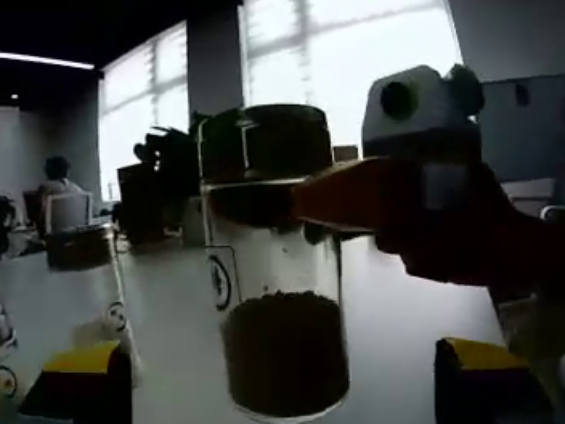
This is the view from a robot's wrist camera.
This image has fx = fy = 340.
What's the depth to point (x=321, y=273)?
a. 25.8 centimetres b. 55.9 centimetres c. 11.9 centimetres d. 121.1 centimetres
c

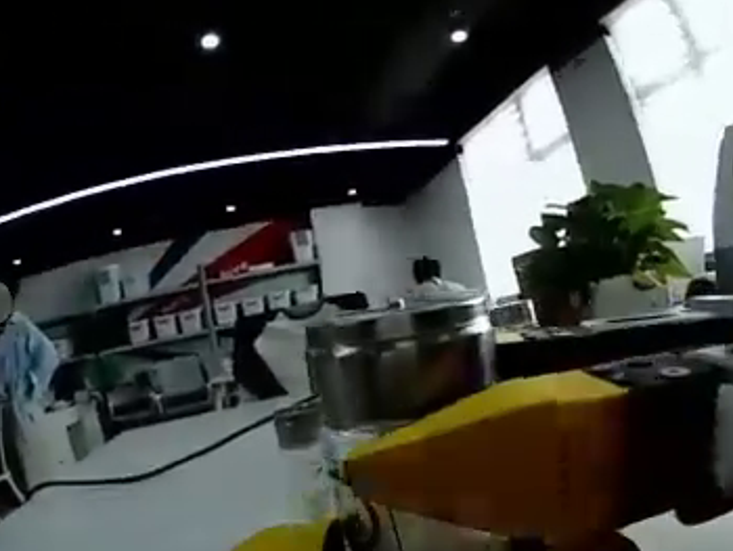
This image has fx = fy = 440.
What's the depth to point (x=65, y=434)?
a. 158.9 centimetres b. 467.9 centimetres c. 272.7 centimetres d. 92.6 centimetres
c

